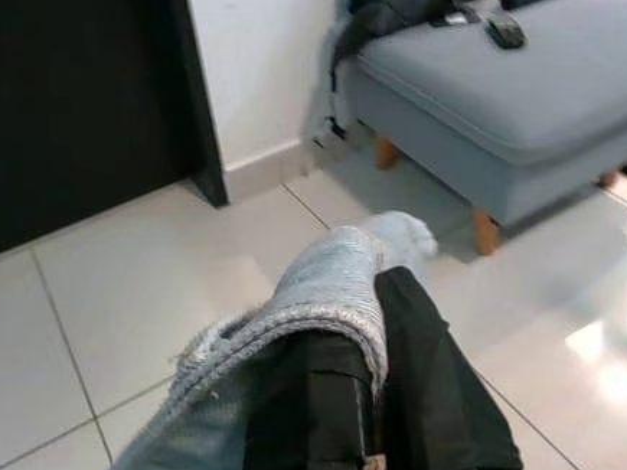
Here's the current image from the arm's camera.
Prompt: Relative to the camera, is the surface at column 185, row 453 nearer than the surface at column 485, row 20?
Response: Yes

Prompt: What depth would a depth sensor at the camera report for the surface at column 365, row 65? Tell me briefly.
Response: Depth: 1069 mm.

Prompt: How far back from the lens is the surface at column 417, row 5? Tell me briefly.
Response: About 1029 mm from the camera.

